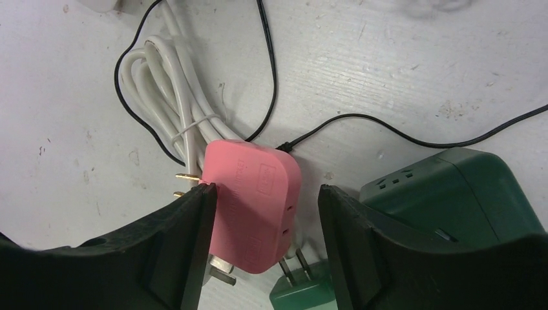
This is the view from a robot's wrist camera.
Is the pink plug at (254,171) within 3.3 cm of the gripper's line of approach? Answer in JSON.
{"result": true}
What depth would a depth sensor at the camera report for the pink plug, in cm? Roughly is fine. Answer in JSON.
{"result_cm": 14}
